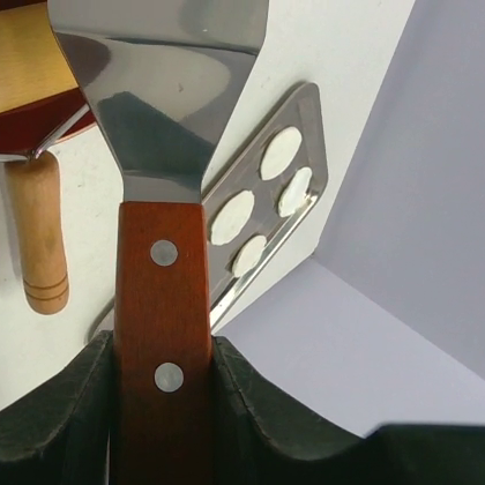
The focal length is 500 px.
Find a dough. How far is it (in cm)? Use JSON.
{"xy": [281, 150], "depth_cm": 53.9}
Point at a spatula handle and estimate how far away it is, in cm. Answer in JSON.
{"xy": [162, 479], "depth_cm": 10.6}
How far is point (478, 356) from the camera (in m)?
0.769
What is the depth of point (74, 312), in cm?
44.7
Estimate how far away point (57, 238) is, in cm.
29.7
